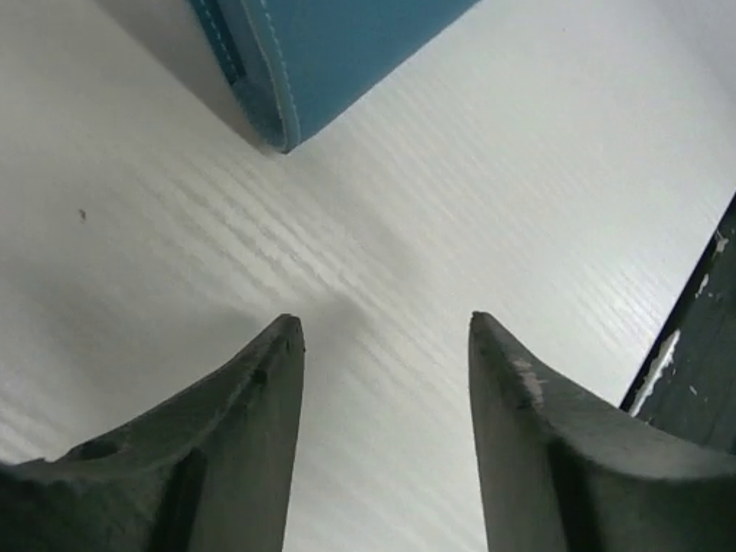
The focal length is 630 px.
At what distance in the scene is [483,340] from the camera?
0.413 ft

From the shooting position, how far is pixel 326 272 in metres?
0.173

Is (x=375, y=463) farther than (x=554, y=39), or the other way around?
(x=554, y=39)

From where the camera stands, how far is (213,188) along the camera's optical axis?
160mm

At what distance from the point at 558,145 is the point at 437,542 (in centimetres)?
13.3

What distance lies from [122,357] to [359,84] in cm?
8.8

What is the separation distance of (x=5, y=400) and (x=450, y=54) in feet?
0.493

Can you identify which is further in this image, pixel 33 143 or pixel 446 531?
pixel 446 531

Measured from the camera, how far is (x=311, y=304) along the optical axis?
17.2 cm

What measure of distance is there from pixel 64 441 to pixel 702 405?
21.8 centimetres

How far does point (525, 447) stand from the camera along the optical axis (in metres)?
0.087

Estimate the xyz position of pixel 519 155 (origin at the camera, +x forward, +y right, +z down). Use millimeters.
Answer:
(200, 50, -39)

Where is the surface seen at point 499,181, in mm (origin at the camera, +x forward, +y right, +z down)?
(197, 42, -30)

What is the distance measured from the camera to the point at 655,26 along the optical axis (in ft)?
0.739

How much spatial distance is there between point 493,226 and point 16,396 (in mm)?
137

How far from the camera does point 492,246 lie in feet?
0.644

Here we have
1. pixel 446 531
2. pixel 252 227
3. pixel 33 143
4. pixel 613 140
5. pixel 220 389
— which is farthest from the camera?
pixel 613 140

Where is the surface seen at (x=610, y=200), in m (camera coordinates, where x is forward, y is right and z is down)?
(0.217, 0.086, -0.027)

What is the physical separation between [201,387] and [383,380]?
0.284 ft

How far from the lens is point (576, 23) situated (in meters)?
0.209

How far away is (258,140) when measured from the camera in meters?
0.164

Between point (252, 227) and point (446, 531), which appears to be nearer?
point (252, 227)

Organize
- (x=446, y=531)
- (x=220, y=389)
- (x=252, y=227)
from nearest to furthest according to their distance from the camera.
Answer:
(x=220, y=389)
(x=252, y=227)
(x=446, y=531)
